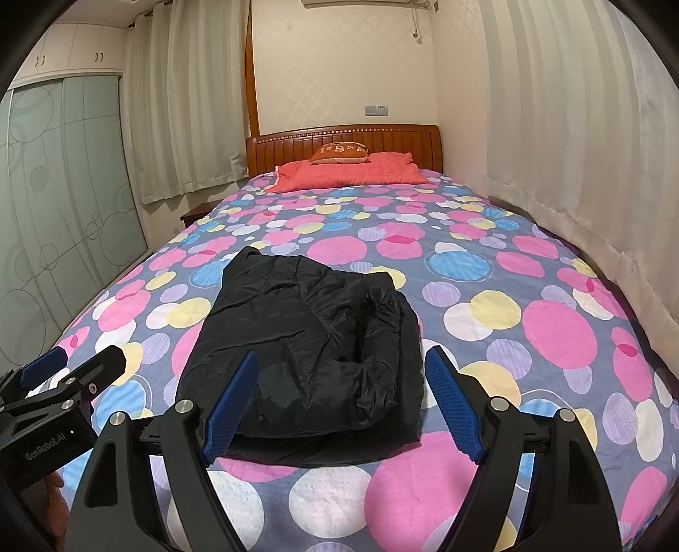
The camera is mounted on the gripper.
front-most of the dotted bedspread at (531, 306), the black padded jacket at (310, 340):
the black padded jacket
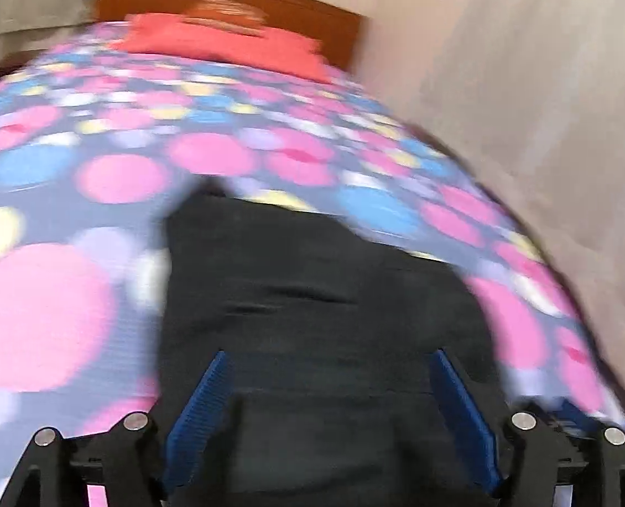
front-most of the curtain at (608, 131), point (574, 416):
point (574, 416)
